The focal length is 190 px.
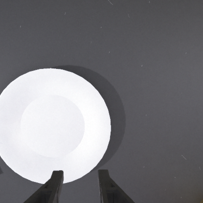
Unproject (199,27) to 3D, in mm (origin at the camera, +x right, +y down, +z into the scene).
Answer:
(141, -107, 287)

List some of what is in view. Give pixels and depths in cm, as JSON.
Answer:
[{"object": "plate", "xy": [51, 125], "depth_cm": 27.7}]

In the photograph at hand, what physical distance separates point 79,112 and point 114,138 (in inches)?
2.70

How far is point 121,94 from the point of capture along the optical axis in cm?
28.7

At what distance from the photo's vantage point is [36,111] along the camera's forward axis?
0.273m

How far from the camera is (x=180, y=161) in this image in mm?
309

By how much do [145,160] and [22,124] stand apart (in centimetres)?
20.0

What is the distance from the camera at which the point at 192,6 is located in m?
0.283

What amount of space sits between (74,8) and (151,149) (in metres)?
0.241

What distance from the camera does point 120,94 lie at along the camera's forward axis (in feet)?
0.940

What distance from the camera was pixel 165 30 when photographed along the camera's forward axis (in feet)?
0.928

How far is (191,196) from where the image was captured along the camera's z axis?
318 mm

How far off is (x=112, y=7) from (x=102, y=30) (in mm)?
33

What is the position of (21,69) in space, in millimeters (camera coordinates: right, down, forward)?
(-118, -48, 268)

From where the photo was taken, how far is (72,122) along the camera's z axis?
280 mm
